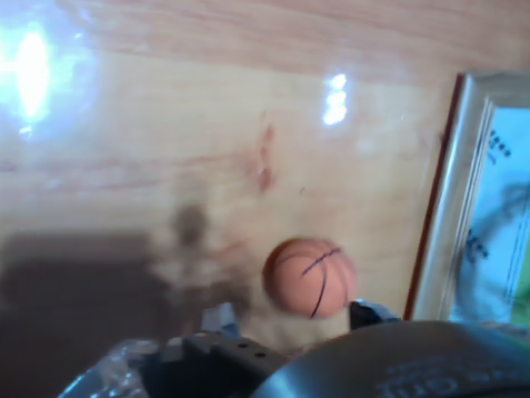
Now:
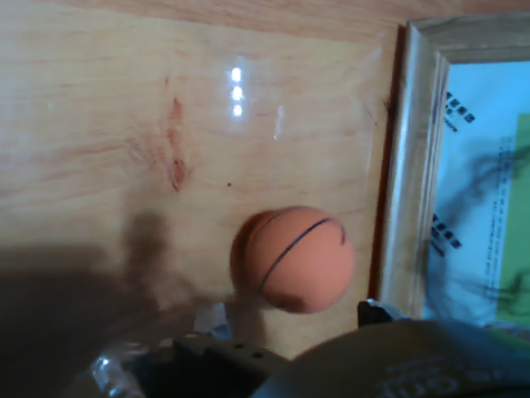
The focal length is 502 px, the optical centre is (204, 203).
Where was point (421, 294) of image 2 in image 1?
[452, 292]
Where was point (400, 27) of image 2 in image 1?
[458, 76]
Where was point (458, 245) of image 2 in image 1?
[487, 255]
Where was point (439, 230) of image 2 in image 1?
[472, 242]
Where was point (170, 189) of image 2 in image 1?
[258, 190]
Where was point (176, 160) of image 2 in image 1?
[265, 170]
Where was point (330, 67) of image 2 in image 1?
[393, 106]
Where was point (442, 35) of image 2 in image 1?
[493, 84]
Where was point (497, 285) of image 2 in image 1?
[514, 291]
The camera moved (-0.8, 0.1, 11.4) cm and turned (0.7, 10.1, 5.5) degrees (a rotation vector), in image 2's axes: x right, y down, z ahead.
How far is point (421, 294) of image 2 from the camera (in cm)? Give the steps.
Same point in image 1: (452, 292)
Lens distortion: small
Corrected for the turn = (452, 292) rotated by (-0.7, -10.1, -5.5) degrees = (357, 274)
Shift in x = 357 - 421 = -64 px
Pixels from centre = 357 - 204 = 153 px
Depth = (focal length × move right - pixels from centre × move ahead) / shift = (502 × (-0.8) - 153 × 11.4) / (-64) = (-401.6 - 1744.2) / (-64) = -2145.8 / (-64) = 33.5 cm
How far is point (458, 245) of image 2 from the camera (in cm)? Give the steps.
Same point in image 1: (487, 255)
Lens distortion: small
Corrected for the turn = (487, 255) rotated by (-0.7, -10.1, -5.5) degrees = (384, 236)
Shift in x = 384 - 458 = -74 px
Pixels from centre = 384 - 204 = 180 px
Depth = (focal length × move right - pixels from centre × move ahead) / shift = (502 × (-0.8) - 180 × 11.4) / (-74) = (-401.6 - 2052) / (-74) = -2453.6 / (-74) = 33.2 cm
